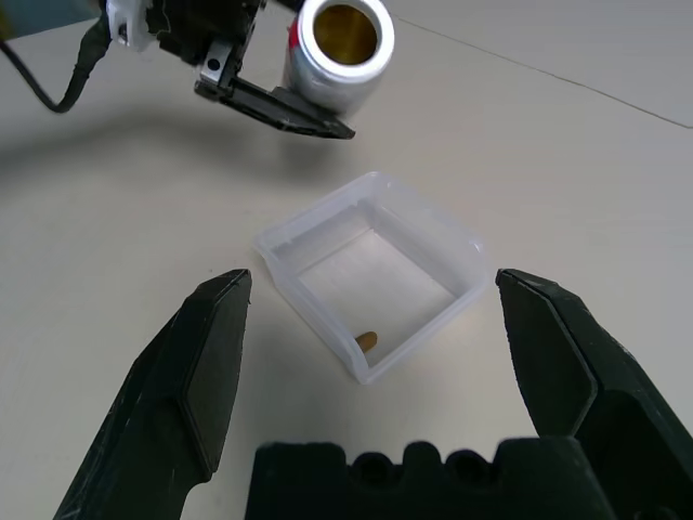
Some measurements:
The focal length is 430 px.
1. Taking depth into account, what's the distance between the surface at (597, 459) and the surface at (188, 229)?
Approximately 12.3 in.
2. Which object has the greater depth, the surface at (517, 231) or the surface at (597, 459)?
The surface at (517, 231).
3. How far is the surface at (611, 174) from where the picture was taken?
Approximately 13.9 in.
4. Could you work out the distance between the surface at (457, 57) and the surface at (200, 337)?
Approximately 21.0 in.
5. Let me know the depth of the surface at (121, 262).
Approximately 12.5 in.
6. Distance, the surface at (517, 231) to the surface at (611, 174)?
Approximately 4.4 in.
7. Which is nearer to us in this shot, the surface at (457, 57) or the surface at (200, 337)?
The surface at (200, 337).
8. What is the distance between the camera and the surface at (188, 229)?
Approximately 13.3 in.
